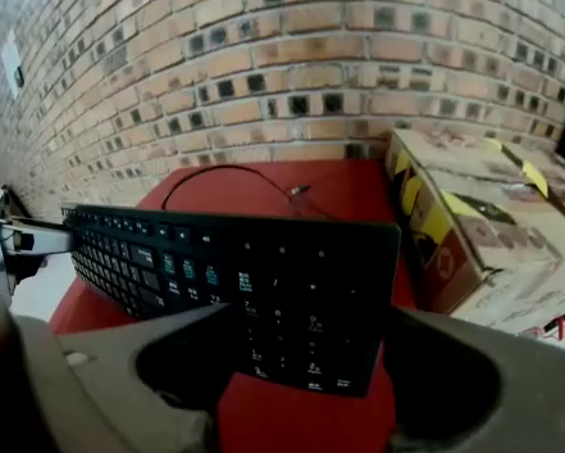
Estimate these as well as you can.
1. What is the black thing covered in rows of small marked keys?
A computer keyboard
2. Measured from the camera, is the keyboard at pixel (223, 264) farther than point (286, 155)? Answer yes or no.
No
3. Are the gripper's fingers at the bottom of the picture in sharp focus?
No, they look blurry.
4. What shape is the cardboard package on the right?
It is a rectangular box.
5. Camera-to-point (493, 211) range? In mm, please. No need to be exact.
160 millimetres
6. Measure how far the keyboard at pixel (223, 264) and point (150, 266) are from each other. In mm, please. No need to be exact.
60 millimetres
